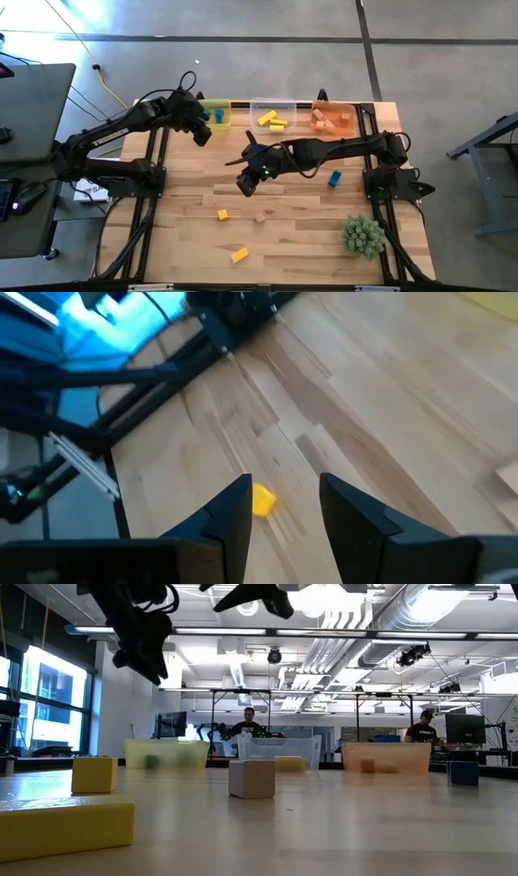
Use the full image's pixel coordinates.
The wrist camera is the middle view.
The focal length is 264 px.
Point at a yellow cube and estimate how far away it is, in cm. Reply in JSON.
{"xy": [263, 500], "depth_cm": 33.7}
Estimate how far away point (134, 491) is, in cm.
46.6
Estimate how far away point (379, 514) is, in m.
0.069
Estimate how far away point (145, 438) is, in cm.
49.9
